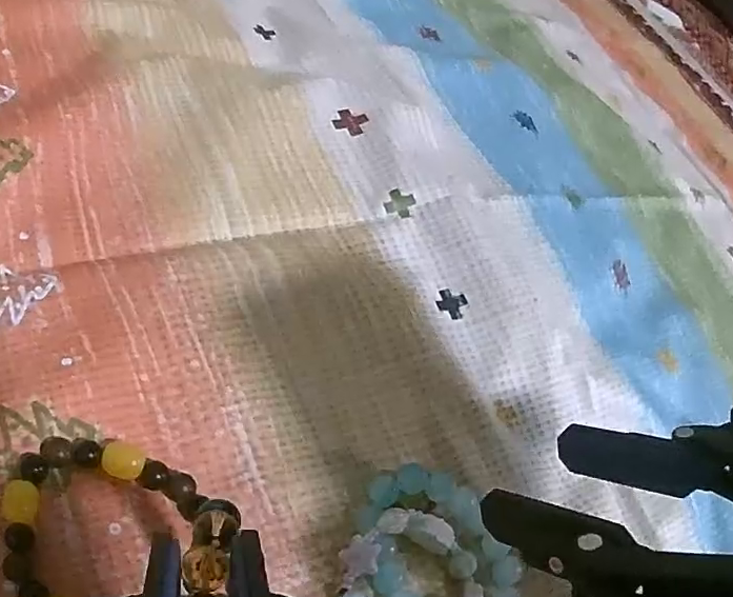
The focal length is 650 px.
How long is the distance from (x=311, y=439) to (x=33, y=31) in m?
0.277

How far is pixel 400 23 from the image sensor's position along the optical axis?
18.14 inches

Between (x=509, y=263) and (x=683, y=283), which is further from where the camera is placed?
(x=683, y=283)

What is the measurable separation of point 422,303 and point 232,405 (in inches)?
4.21

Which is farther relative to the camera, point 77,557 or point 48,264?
point 48,264

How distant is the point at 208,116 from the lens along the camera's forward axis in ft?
1.016

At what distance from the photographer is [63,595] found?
0.539ft

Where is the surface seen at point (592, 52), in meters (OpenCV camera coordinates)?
(0.243, -0.255, 0.609)

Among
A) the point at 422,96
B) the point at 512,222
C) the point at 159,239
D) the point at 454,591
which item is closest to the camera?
the point at 454,591

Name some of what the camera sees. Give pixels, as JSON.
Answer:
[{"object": "multicolour bracelet", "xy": [205, 568]}, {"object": "pale blue bracelet", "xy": [434, 589]}]

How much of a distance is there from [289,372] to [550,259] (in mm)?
172

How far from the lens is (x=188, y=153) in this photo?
0.292m

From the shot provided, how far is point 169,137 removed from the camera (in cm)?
29.5

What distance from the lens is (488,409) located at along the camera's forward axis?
27.5 centimetres

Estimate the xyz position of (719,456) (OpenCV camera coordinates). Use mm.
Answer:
(118, 44, 185)

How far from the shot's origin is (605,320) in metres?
0.341

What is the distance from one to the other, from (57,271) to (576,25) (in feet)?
2.019

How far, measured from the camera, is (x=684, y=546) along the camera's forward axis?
0.273m
